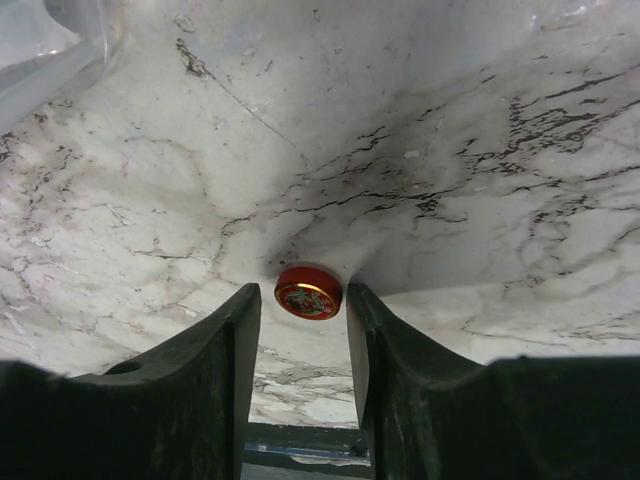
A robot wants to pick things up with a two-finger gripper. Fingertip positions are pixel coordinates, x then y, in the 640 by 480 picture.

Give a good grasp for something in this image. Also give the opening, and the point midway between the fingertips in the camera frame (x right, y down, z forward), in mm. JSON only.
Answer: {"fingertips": [[250, 274], [369, 307]], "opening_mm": 48, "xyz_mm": [-5, 19, 153]}

